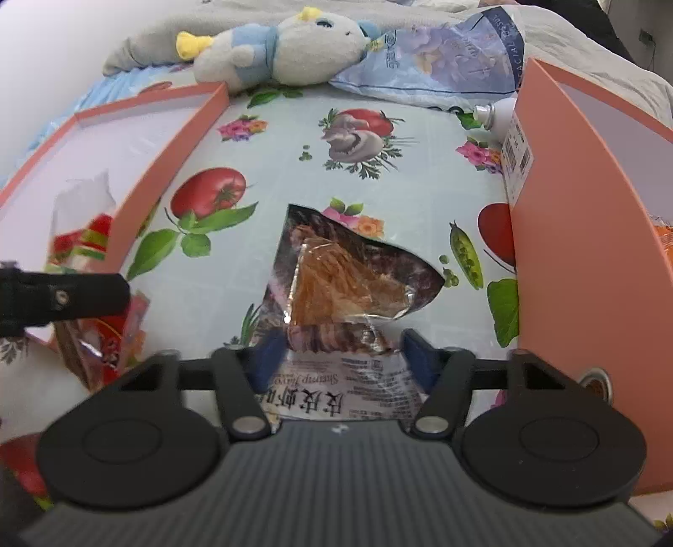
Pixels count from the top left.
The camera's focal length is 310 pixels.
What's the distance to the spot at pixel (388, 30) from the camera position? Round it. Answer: 0.38 m
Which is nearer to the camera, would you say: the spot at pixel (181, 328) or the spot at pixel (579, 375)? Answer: the spot at pixel (579, 375)
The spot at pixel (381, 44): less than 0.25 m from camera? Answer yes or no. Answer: no
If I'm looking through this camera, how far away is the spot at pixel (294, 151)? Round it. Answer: 0.28 m
